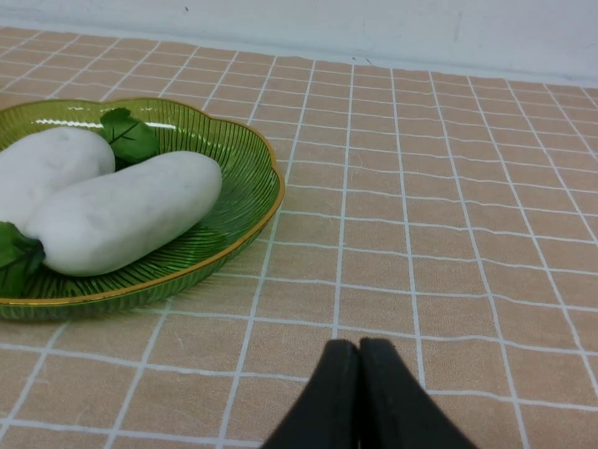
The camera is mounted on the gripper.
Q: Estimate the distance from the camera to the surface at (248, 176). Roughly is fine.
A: About 17 in.
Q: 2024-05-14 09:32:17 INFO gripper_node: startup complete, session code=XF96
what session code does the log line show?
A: the session code in the log line is XF96.
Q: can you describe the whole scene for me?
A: a green dish with a gold-coloured rim sits at the left on a tan surface marked with a grid of pale lines. it holds two smooth white rounded objects and some dark green leaves. a dark gripper pokes in at the bottom, and there's a pale wall along the top.
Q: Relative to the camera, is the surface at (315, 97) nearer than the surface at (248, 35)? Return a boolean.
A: true
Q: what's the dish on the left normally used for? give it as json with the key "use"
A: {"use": "holding or serving food"}
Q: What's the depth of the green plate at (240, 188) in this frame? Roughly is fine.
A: 17 in.
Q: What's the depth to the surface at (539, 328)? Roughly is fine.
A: I'd estimate 13 in.
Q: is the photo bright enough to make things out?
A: yes, it's evenly lit and easy to see.
